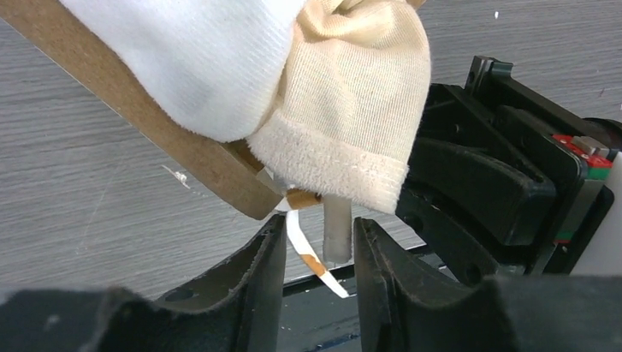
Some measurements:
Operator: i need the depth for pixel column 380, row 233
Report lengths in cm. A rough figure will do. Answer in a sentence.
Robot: Pixel column 380, row 233 sits 12 cm from the camera.
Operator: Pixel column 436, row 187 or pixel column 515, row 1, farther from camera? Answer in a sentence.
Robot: Seen from the camera, of pixel column 436, row 187 and pixel column 515, row 1 the further one is pixel column 515, row 1.
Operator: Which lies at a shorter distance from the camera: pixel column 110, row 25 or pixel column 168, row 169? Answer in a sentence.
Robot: Between pixel column 110, row 25 and pixel column 168, row 169, the lens is nearest to pixel column 110, row 25.
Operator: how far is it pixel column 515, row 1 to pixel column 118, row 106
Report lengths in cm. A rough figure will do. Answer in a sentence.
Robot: The segment joining pixel column 515, row 1 and pixel column 118, row 106 has a length of 32 cm.
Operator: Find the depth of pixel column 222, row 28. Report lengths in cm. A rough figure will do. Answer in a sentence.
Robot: Pixel column 222, row 28 has a depth from the camera of 9 cm.
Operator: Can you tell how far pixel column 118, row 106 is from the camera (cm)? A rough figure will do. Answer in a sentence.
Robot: The estimated depth of pixel column 118, row 106 from the camera is 10 cm.
